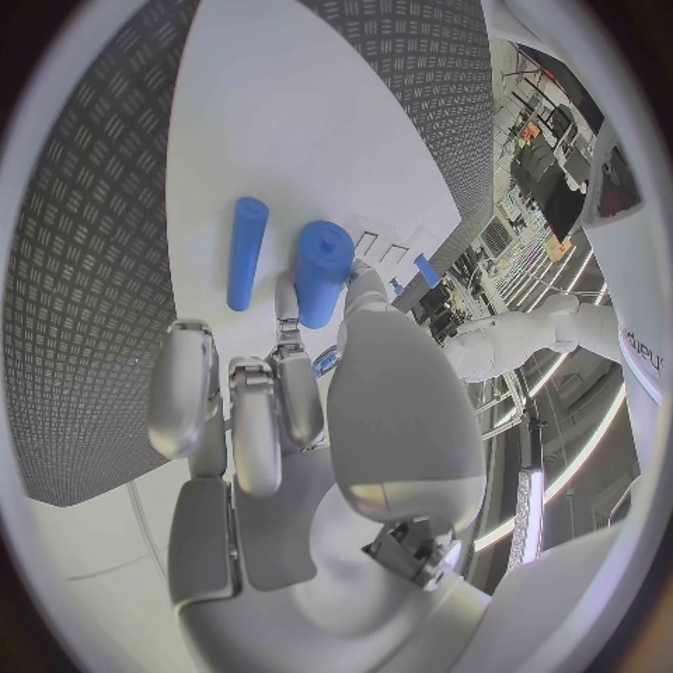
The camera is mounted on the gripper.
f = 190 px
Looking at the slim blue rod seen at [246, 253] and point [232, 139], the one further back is the slim blue rod seen at [246, 253].
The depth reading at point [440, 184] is 14.7 centimetres.
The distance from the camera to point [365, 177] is 9.8 centimetres.
